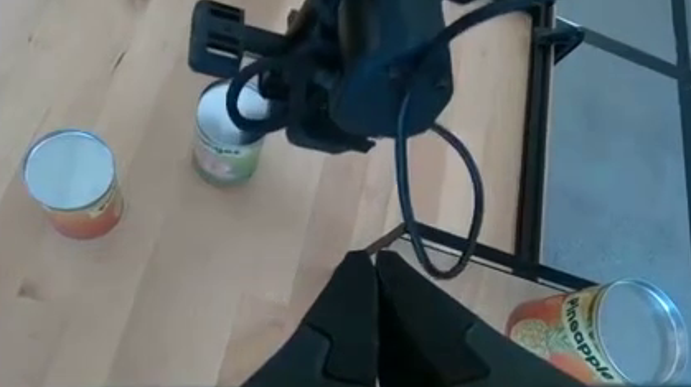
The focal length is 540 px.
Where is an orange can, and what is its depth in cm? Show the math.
Pixel: (71, 165)
Edges: (40, 202), (114, 165)
Apparent size = √((114 − 40)² + (202 − 165)²) = 83 px
Actual size ≈ 6.1 cm
Depth = focal length × actual size ÷ apparent size = 540 × 6.1 ÷ 83 = 39.7 cm
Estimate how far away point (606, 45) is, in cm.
200.2
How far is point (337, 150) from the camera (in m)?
0.376
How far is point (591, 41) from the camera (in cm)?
198.9
